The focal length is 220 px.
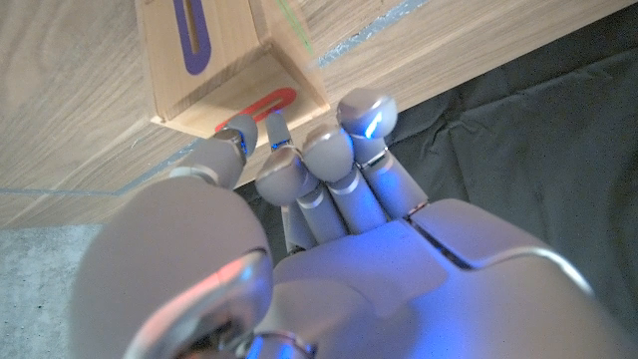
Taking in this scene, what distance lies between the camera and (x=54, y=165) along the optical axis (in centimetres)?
28.4

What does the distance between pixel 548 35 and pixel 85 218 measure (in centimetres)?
96.0

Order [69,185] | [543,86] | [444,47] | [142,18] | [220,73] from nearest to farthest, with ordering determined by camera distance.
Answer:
[220,73] < [142,18] < [444,47] < [69,185] < [543,86]

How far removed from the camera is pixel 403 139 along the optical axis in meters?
0.486

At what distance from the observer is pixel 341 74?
0.291m

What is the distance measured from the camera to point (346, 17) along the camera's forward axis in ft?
0.705

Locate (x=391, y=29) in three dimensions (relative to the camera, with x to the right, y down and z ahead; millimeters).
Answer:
(86, -159, 246)

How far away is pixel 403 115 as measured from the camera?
48.5 cm

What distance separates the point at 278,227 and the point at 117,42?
47.0 centimetres

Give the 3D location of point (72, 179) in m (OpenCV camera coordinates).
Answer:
(-0.356, -0.007, 0.326)

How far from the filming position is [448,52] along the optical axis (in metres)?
0.320

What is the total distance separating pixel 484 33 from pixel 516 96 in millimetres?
189

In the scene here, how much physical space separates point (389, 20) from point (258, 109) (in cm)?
18.2

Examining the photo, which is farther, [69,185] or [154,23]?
[69,185]

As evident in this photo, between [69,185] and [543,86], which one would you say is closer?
[69,185]

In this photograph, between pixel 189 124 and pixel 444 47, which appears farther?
pixel 444 47

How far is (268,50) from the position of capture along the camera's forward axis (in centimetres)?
10.9

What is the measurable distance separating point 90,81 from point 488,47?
1.648ft

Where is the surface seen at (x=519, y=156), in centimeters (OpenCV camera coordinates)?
(38.6, -5.0, 41.6)

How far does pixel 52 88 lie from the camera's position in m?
0.190

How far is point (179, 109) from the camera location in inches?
4.98

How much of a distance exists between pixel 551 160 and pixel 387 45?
385 millimetres

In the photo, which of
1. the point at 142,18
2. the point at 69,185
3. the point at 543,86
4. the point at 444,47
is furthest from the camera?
the point at 543,86
